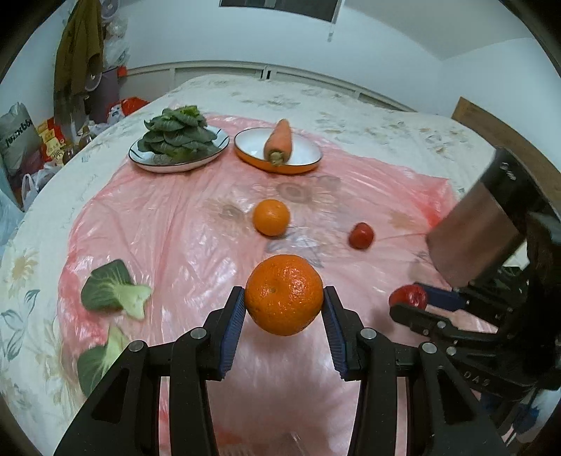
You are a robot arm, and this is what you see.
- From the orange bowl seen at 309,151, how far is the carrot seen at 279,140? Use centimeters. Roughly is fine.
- 9 cm
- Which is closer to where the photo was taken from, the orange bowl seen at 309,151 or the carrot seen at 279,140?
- the carrot
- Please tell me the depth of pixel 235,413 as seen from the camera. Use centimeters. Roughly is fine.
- 12 cm
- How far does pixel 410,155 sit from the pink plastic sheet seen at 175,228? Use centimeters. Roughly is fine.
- 75 cm
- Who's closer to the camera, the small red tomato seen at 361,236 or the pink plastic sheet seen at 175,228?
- the pink plastic sheet
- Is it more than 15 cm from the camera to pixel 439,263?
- yes
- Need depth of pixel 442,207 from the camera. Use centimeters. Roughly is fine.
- 36 cm
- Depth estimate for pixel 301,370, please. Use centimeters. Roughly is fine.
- 16 cm
